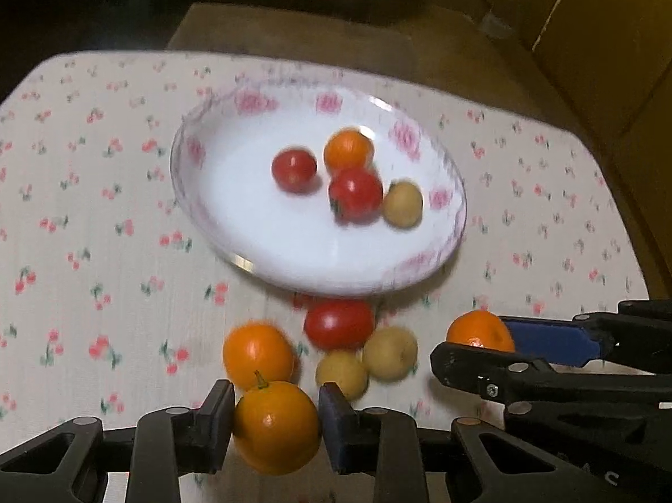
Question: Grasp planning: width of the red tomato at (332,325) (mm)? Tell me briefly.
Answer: For the red tomato at (332,325), the width is 25 mm.

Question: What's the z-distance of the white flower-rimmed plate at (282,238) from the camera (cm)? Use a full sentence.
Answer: In camera coordinates, the white flower-rimmed plate at (282,238) has a depth of 24.9 cm.

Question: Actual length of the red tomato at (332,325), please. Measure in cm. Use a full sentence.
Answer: In the real world, the longest dimension of the red tomato at (332,325) is about 3.7 cm.

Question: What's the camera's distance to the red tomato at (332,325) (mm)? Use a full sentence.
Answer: The red tomato at (332,325) has a depth from the camera of 210 mm.

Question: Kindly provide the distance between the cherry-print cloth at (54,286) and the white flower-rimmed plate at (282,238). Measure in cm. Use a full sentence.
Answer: The direct distance between the cherry-print cloth at (54,286) and the white flower-rimmed plate at (282,238) works out to 13.6 cm.

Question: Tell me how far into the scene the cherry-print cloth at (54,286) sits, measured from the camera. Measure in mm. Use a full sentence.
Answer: Looking through the camera, the cherry-print cloth at (54,286) is about 219 mm away.

